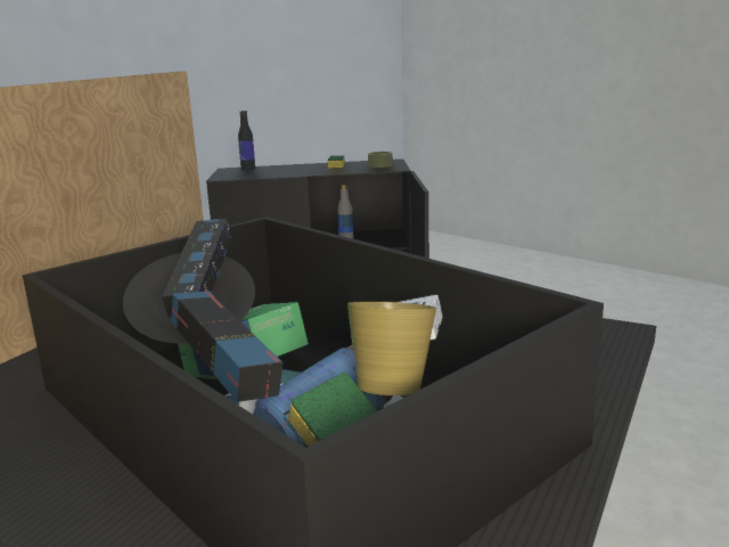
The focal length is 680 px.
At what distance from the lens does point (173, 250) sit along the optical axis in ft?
3.342

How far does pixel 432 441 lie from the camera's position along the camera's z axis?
56.5 centimetres

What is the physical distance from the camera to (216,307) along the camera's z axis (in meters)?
0.770

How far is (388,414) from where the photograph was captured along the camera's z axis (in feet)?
1.712

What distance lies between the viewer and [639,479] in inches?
87.65

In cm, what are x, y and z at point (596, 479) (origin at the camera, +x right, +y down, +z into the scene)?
(23.8, 21.2, 71.9)

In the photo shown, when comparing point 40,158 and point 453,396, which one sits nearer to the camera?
point 453,396

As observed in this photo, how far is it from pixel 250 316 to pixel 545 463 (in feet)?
1.446

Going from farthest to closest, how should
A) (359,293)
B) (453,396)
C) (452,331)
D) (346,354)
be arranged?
1. (359,293)
2. (452,331)
3. (346,354)
4. (453,396)

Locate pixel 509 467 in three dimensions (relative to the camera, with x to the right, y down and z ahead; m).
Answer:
(0.139, 0.186, 0.662)

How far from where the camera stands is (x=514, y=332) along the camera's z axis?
80.4 cm

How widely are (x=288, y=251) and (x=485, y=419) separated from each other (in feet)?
1.835

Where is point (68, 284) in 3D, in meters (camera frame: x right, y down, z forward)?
(-0.407, 0.015, 0.917)

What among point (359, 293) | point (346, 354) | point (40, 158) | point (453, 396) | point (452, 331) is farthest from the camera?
point (40, 158)

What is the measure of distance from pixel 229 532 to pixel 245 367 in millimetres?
146

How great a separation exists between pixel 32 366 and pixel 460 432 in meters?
0.718

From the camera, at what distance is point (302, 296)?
1100 mm

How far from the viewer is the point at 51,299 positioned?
808 mm

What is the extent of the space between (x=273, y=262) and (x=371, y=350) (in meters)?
0.542

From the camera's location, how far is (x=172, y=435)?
0.629 m

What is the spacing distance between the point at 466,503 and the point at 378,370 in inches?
5.59
